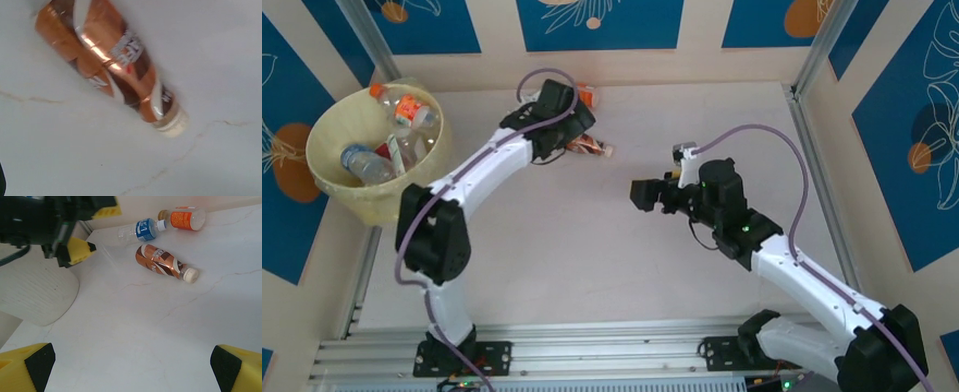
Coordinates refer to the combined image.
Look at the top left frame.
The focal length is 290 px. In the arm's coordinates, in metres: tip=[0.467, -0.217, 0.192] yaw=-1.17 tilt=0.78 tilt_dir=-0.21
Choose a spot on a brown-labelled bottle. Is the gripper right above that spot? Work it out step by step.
Brown-labelled bottle: at (106, 60)
Spot straight below the gripper: (45, 137)
Offset right in the image ≈ 0.031 m
Offset up in the image ≈ 0.058 m
Image right, in the arm's axes = (cos(yaw), sin(yaw)) = (cos(-1.17), sin(-1.17)) = (0.390, -0.921)
Image up, in the arm's axes = (-sin(yaw), cos(yaw)) = (0.921, 0.390)
Move = offset right · image right + offset up · image up = 0.031 · (0.390, -0.921) + 0.058 · (0.921, 0.390) = (0.066, -0.006) m
New position = tip + move = (0.467, -0.217) + (0.066, -0.006) = (0.533, -0.223) m
Distance to move = √(0.066² + (-0.006)²) = 0.066 m
Lined up (within 0.02 m)? 0.066 ≥ 0.02, so no
